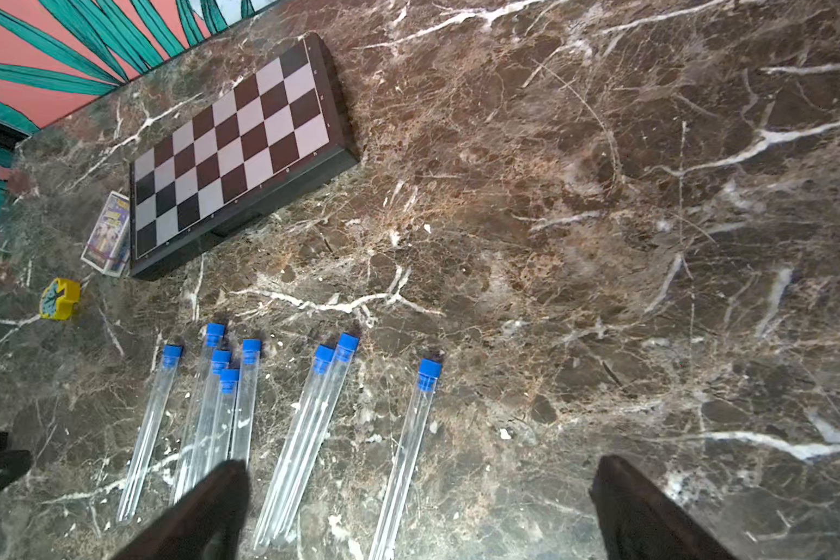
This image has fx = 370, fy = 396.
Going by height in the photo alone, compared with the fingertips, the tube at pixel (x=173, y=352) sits higher.
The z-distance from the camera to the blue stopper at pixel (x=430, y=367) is 27 centimetres.
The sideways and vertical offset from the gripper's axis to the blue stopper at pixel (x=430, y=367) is 1 centimetre to the right and 10 centimetres down.
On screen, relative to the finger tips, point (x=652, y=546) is lower.
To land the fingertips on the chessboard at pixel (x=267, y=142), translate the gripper 15 centimetres to the left, 2 centimetres up and 31 centimetres forward.
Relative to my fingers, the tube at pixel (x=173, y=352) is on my left.
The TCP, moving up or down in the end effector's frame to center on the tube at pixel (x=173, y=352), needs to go 16 centimetres down.
